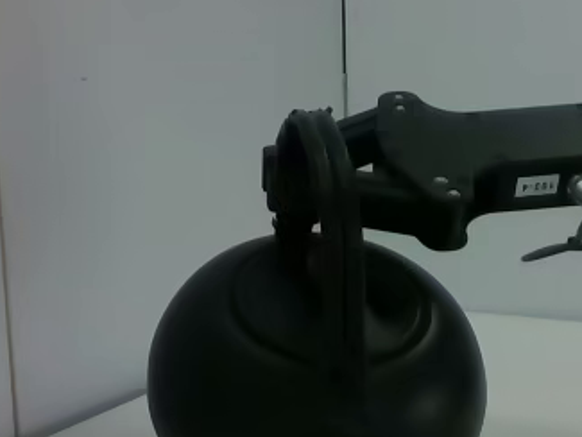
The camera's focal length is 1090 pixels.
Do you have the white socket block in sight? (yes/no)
No
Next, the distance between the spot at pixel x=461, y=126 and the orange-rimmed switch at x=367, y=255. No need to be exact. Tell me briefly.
I don't see any orange-rimmed switch in this image.
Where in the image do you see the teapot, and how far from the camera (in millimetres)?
x=305, y=398, 348 mm
